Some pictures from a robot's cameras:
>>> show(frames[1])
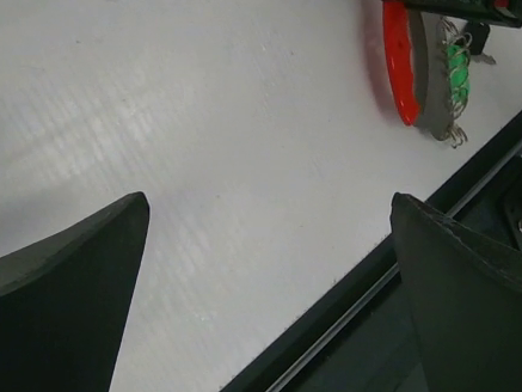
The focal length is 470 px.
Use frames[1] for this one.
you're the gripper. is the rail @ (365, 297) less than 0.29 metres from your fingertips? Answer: yes
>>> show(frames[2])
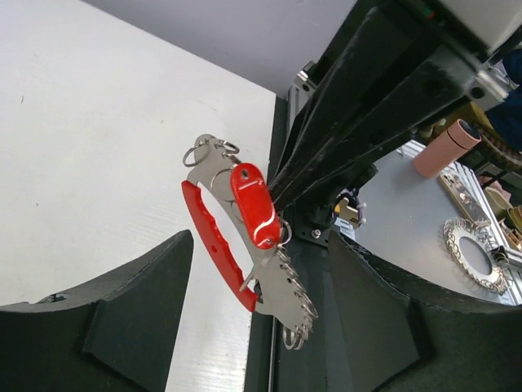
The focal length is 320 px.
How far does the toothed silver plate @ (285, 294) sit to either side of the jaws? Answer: Roughly 0.017 metres to the right.
